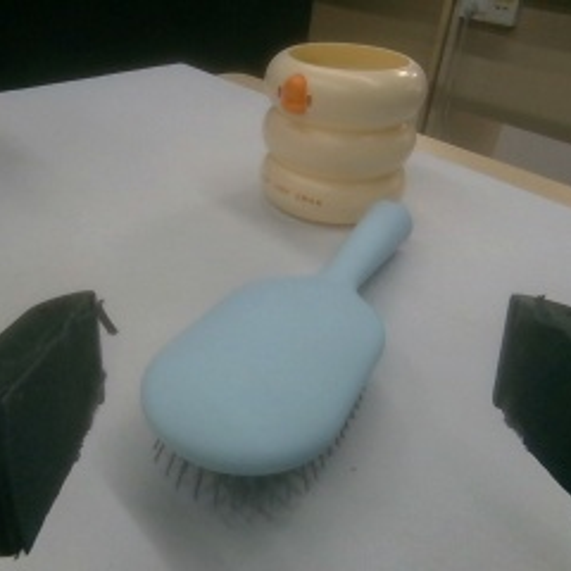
1. The cup — how wide is it in reality? (Unit: centimeters) Number only.
9.5
2. Is the pale blue brush farther from the camera than the narrow handle, or is it the other way around?
narrow handle
